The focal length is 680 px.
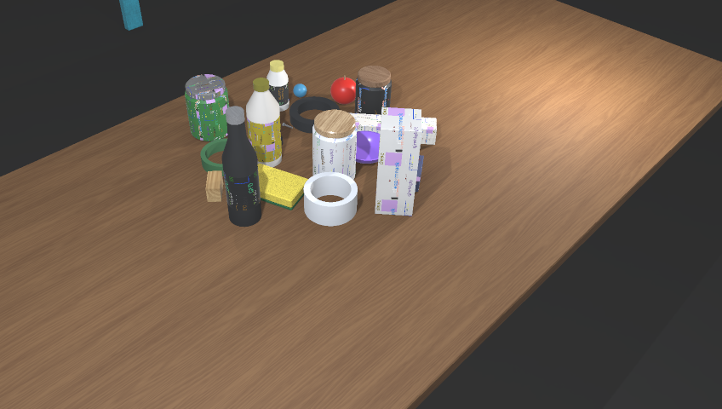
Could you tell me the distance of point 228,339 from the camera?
1044 millimetres

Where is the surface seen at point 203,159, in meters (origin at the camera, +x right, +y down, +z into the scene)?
(-0.313, -0.089, 1.339)

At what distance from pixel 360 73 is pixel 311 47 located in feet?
1.141

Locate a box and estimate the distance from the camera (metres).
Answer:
(398,160), 1.187 metres

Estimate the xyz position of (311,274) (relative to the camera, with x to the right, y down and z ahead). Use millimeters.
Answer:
(-85, 120, 1151)

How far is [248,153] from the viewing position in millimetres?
1142

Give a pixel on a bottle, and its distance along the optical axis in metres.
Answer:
(264, 123), 1.293 metres

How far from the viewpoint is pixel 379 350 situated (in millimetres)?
1039

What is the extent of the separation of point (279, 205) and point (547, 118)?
66.6 centimetres

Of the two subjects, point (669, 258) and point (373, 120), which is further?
point (669, 258)

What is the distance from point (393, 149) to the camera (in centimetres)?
117.2

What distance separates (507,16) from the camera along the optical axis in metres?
1.921

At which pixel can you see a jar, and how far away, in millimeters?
(372,89), 1435 millimeters

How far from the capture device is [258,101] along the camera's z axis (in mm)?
1275

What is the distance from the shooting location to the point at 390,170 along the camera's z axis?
1.203 meters

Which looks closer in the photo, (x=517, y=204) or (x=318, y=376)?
(x=318, y=376)

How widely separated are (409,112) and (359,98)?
0.300 meters

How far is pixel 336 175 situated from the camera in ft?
4.192

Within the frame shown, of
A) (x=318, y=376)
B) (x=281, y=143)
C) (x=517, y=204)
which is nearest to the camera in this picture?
(x=318, y=376)

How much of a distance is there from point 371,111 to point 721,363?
128.4 cm
